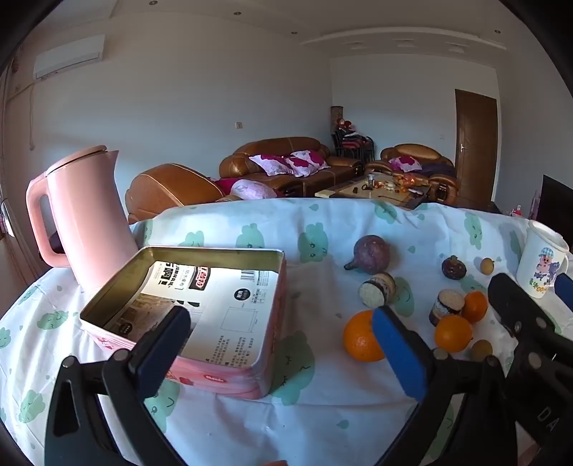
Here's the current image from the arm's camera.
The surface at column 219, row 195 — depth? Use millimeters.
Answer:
Approximately 1160mm.
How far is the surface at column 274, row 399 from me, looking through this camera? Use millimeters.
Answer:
About 134mm.
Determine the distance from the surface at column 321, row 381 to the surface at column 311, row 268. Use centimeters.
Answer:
That's roughly 14.7cm.
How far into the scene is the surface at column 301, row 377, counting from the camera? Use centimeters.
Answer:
14.8cm, roughly.
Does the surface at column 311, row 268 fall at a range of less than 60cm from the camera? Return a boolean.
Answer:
true
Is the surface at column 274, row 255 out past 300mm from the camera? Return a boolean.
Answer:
false
